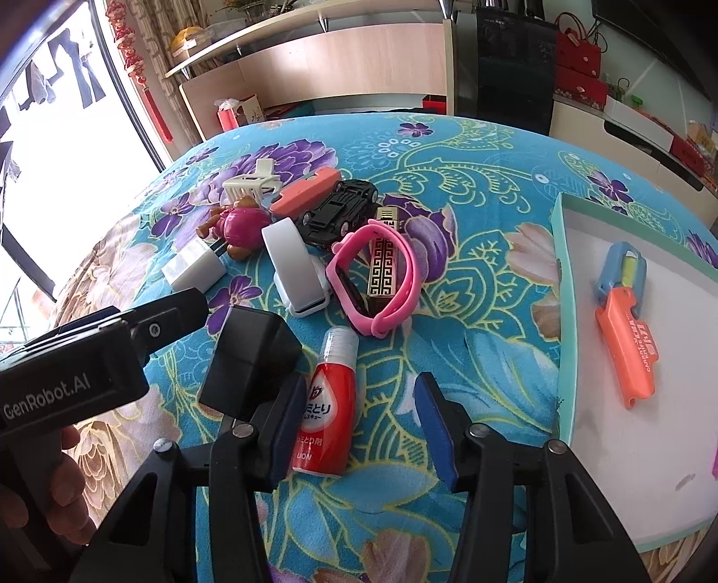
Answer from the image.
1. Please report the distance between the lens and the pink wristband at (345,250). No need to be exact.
16 cm
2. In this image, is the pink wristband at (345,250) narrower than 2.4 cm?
no
